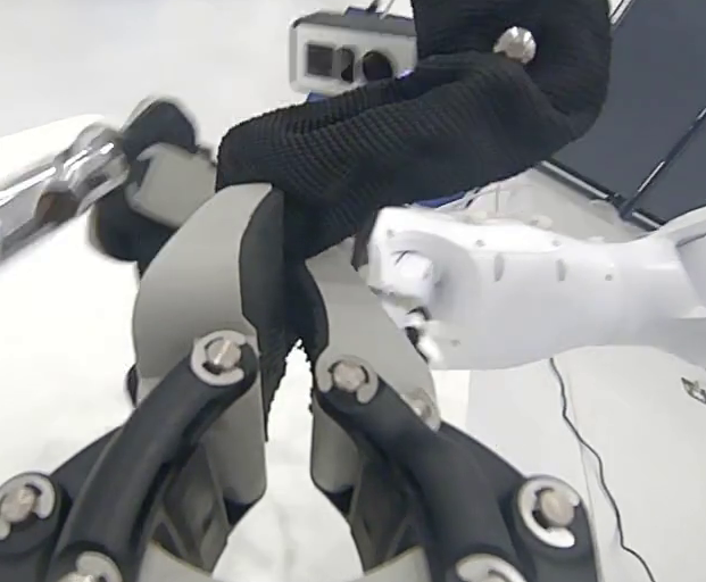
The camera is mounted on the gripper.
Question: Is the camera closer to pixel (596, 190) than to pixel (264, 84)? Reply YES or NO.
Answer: NO

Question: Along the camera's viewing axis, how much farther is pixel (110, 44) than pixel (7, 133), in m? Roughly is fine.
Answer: Approx. 0.9 metres

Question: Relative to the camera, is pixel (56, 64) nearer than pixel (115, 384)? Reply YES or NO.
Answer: NO

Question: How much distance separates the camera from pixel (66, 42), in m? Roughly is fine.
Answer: Approx. 2.3 metres

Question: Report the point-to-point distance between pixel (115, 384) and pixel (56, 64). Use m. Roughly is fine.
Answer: Approx. 2.3 metres

